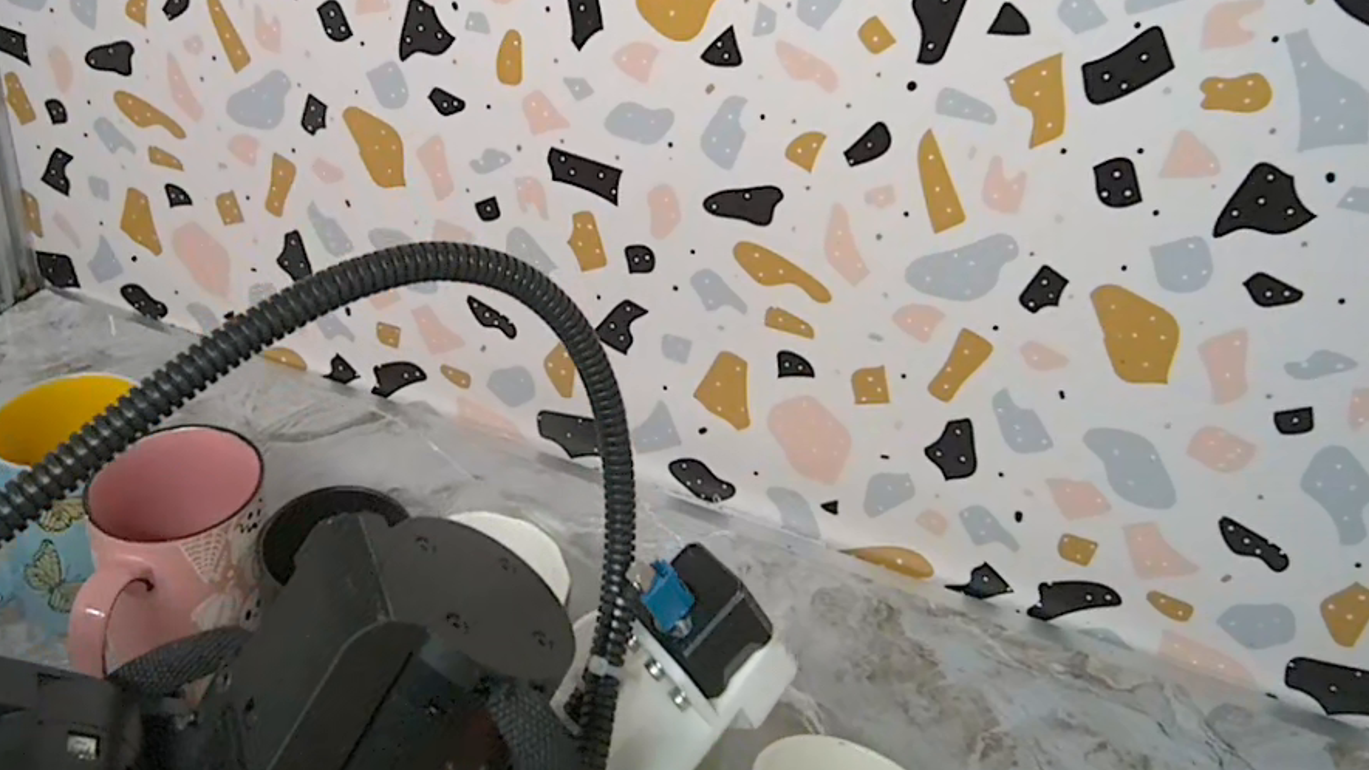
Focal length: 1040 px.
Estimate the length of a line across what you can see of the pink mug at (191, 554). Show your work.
Physical size ≈ 7.5 cm
Edges: (91, 544), (254, 561)
Apparent size = √((254 - 91)² + (561 - 544)²) = 164 px
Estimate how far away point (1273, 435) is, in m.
0.587
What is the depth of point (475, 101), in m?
0.702
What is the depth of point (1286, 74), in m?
0.521
